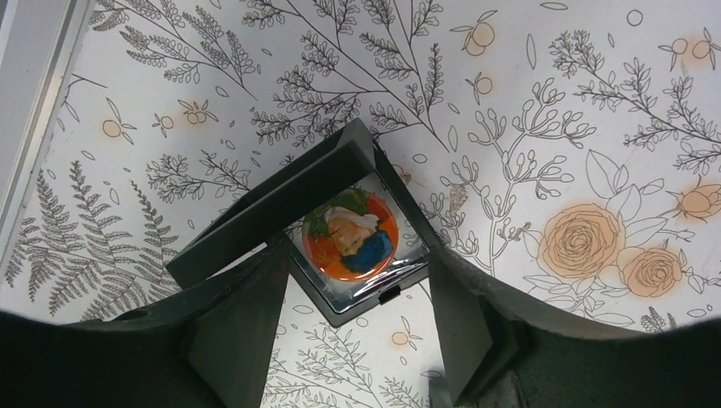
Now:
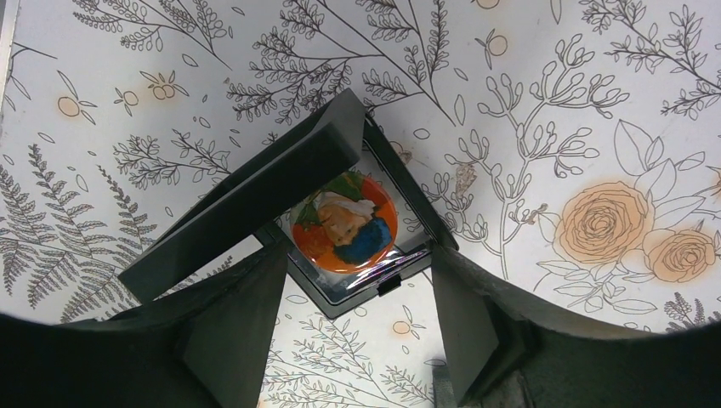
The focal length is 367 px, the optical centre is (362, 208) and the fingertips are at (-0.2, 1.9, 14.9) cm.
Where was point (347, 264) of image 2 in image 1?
[352, 273]
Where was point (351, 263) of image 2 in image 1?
[356, 272]
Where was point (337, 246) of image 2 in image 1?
[344, 255]
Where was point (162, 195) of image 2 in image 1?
[186, 209]
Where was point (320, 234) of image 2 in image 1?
[328, 244]
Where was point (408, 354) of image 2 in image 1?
[406, 366]
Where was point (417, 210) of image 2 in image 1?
[415, 225]
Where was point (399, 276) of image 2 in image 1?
[398, 287]
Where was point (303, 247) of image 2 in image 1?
[312, 257]
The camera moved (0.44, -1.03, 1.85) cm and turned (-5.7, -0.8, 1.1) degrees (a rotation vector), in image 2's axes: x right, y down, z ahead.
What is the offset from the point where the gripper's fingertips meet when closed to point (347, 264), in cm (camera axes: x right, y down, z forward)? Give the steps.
In image 1: (352, 273)
Lens distortion: small
Corrected for the turn = (352, 273) rotated by (5.7, 0.8, -1.1) degrees = (358, 236)
Parallax in y = 236 - 264 = -28 px
Pixels from centre = 236 - 208 = 28 px
Depth = (focal length * move down - pixels from centre * move ahead) / parallax = (367 * (-1.03) - 28 * 1.85) / (-28) = (-378.01 - 51.8) / (-28) = -429.81 / (-28) = 15.4 cm
Right of the camera = (x - centre x) * depth / focal length = (347 - 362) * 15.4 / 367 = -0.6 cm
Down from the camera = (y - centre y) * depth / focal length = (264 - 208) * 15.4 / 367 = 2.3 cm
Offset = (right, down, depth) - fingertips = (-0.6, 2.3, 15.4) - (-0.2, 1.9, 14.9) = (-0.4, 0.4, 0.5) cm
Would closing now pinch that exact spot? yes
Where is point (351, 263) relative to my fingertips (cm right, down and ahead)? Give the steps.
In image 1: (356, 272)
Lens distortion: small
Corrected for the turn = (356, 272) rotated by (5.7, 0.8, -1.1) degrees = (362, 235)
Parallax in y = 235 - 263 = -28 px
Pixels from centre = 235 - 208 = 27 px
Depth = (focal length * move down - pixels from centre * move ahead) / parallax = (367 * (-1.03) - 27 * 1.85) / (-28) = (-378.01 - 49.95) / (-28) = -427.96 / (-28) = 15.3 cm
Right of the camera = (x - centre x) * depth / focal length = (351 - 362) * 15.3 / 367 = -0.5 cm
Down from the camera = (y - centre y) * depth / focal length = (263 - 208) * 15.3 / 367 = 2.3 cm
Offset = (right, down, depth) - fingertips = (-0.5, 2.3, 15.3) - (-0.2, 1.9, 14.9) = (-0.3, 0.4, 0.4) cm
Would closing now pinch that exact spot? yes
